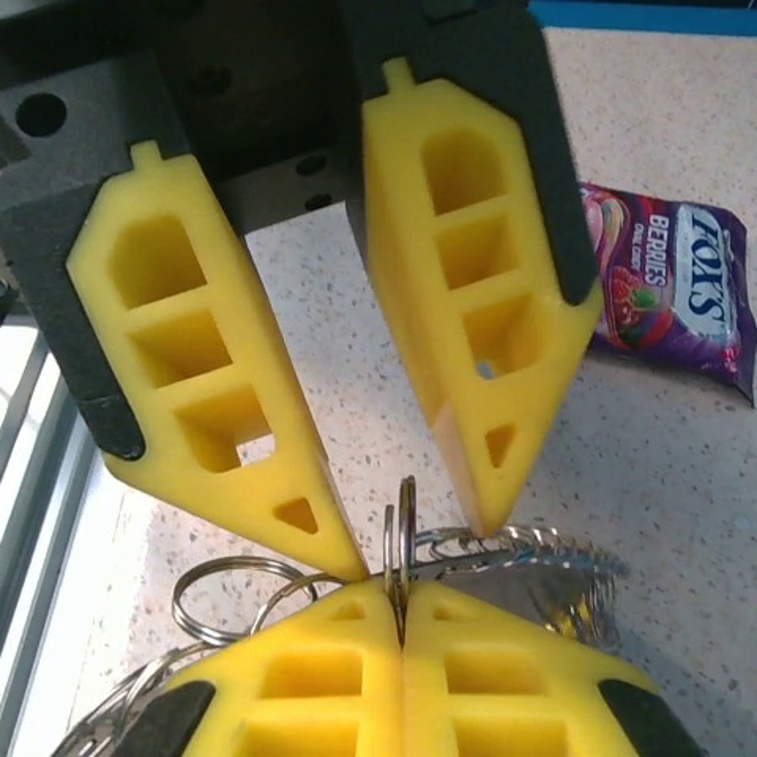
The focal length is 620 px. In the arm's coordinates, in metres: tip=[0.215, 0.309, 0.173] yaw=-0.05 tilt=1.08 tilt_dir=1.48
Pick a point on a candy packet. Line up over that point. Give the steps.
Candy packet: at (671, 256)
Going straight down, the gripper lands at: (369, 737)
Error right in the picture ≈ 0.157 m
Error up in the picture ≈ 0.225 m
Picture right, in the arm's axes = (cos(yaw), sin(yaw)) = (cos(-0.05), sin(-0.05)) = (0.999, -0.050)
Picture up, in the arm's axes = (-sin(yaw), cos(yaw)) = (0.050, 0.999)
Move = error right × picture right + error up × picture up = 0.157 × (0.999, -0.050) + 0.225 × (0.050, 0.999) = (0.168, 0.217) m
New position = tip + move = (0.215, 0.309) + (0.168, 0.217) = (0.383, 0.526) m
Distance to move = √(0.168² + 0.217²) = 0.274 m
Lined up to begin with (within 0.02 m)? 0.274 ≥ 0.02, so no
